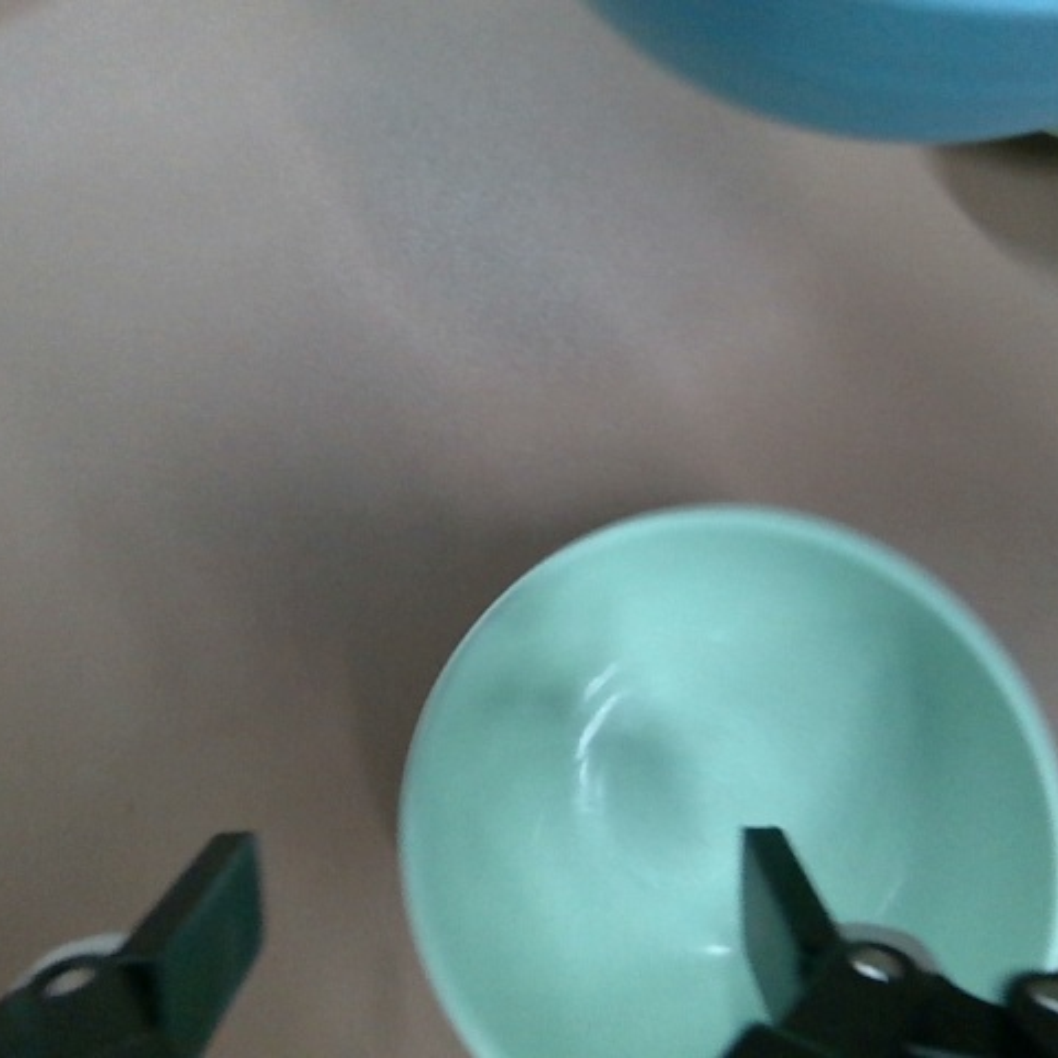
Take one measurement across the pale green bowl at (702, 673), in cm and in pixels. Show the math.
Physical size ≈ 14.0 cm
Edges: (398, 847), (1034, 708)
Size in pixels = sqrt((1034 - 398)^2 + (847 - 708)^2) = 651 px
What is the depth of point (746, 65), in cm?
15.8
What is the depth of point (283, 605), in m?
0.259
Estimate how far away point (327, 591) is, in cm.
25.8
